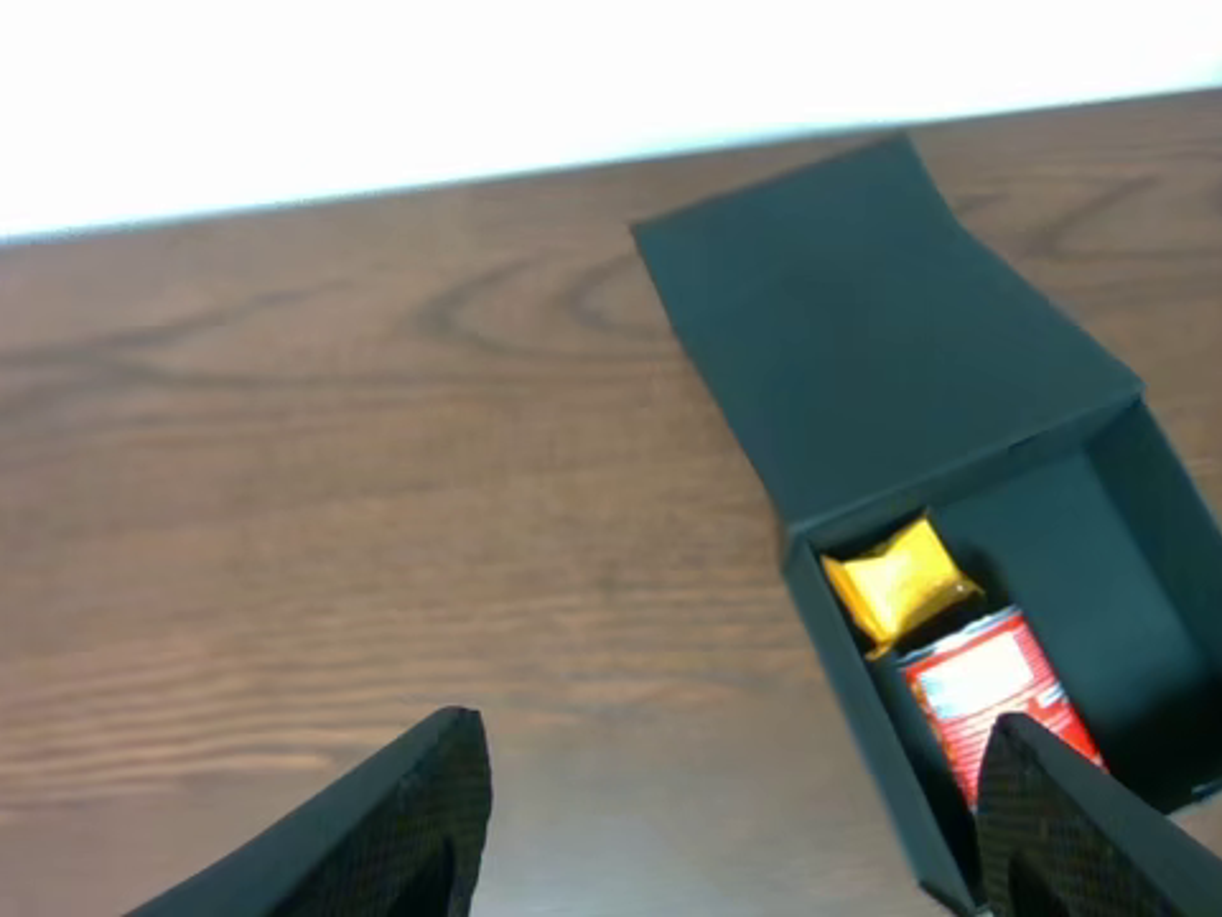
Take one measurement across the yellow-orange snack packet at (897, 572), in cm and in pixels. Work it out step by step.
Actual size ≈ 4.5 cm
Edge pixels: (881, 544), (923, 619)
Apparent size = sqrt((923 - 881)^2 + (619 - 544)^2) = 86 px
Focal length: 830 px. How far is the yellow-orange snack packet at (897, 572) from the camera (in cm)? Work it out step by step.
Distance = focal length * actual size / apparent size = 830 * 4.5 / 86 = 43.4 cm
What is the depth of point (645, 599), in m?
0.468
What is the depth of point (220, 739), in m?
0.441
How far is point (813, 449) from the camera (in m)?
0.427
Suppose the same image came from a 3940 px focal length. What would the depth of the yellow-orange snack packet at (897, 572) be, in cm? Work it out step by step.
Distance = focal length * actual size / apparent size = 3940 * 4.5 / 86 = 206.2 cm
